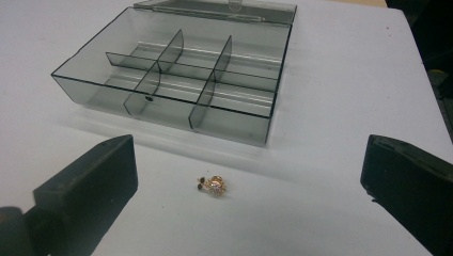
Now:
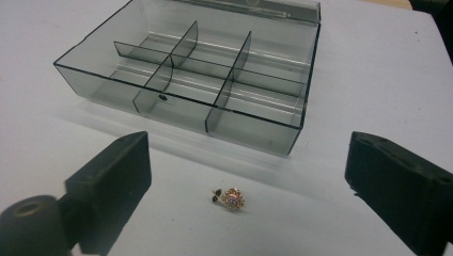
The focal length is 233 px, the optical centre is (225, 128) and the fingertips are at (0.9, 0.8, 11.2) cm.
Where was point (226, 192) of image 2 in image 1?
[209, 179]
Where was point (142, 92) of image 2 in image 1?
[132, 95]
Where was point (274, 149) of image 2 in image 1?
[253, 141]
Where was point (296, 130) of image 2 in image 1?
[267, 120]
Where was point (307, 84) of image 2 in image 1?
[278, 79]
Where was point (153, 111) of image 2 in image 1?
[143, 113]
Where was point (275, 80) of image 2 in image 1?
[254, 78]
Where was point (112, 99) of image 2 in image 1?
[106, 104]
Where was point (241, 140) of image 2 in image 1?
[224, 133]
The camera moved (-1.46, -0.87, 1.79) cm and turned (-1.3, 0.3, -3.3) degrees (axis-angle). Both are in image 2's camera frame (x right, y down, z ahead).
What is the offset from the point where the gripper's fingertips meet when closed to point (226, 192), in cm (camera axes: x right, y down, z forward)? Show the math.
Match in image 1: (209, 179)
Lens distortion: small
Without the rotation = (209, 179) rotated by (1.3, -0.3, 3.3) degrees = (205, 172)
Shift in x = 205 - 226 = -21 px
Pixels from centre = 205 - 225 = -20 px
Depth = (focal length * move right - pixels from centre * move ahead) / shift = (233 * (-1.46) - (-20) * 1.79) / (-21) = (-340.18 - (-35.8)) / (-21) = -304.38 / (-21) = 14.5 cm
Right of the camera = (x - centre x) * depth / focal length = (226 - 225) * 14.5 / 233 = 0.1 cm
Down from the camera = (y - centre y) * depth / focal length = (192 - 128) * 14.5 / 233 = 4.0 cm
From the fingertips = (right, down, depth) - fingertips = (0.1, 4.0, 14.5) - (0.9, 0.8, 11.2) = (-0.8, 3.2, 3.3) cm
Between the fingers? no
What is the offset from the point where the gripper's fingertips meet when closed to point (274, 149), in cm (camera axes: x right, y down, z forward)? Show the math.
Match in image 1: (253, 141)
Lens distortion: small
Without the rotation = (253, 141) rotated by (1.3, -0.3, 3.3) degrees = (251, 137)
Shift in x = 251 - 274 = -23 px
Pixels from centre = 251 - 225 = 26 px
Depth = (focal length * move right - pixels from centre * move ahead) / shift = (233 * (-1.46) - 26 * 1.79) / (-23) = (-340.18 - 46.54) / (-23) = -386.72 / (-23) = 16.8 cm
Right of the camera = (x - centre x) * depth / focal length = (274 - 225) * 16.8 / 233 = 3.5 cm
Down from the camera = (y - centre y) * depth / focal length = (149 - 128) * 16.8 / 233 = 1.5 cm
From the fingertips = (right, down, depth) - fingertips = (3.5, 1.5, 16.8) - (0.9, 0.8, 11.2) = (2.6, 0.7, 5.6) cm
Between the fingers? no
